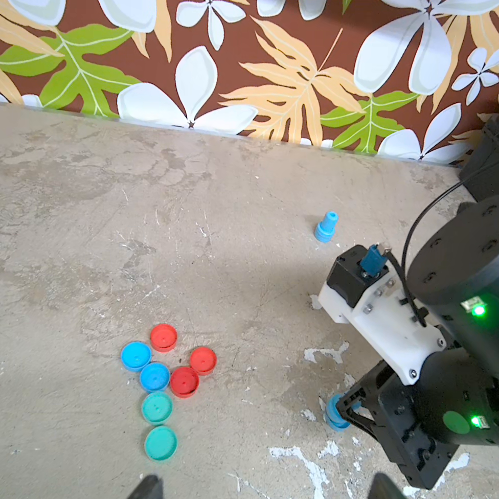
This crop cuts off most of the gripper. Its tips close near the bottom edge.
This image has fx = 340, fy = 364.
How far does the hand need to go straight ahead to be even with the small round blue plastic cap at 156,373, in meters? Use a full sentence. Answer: The along-axis distance from the fingertips to the small round blue plastic cap at 156,373 works out to 0.192 meters.
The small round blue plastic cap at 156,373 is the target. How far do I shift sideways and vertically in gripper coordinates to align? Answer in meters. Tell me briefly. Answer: Move 0.104 meters to the left and 0.113 meters down.
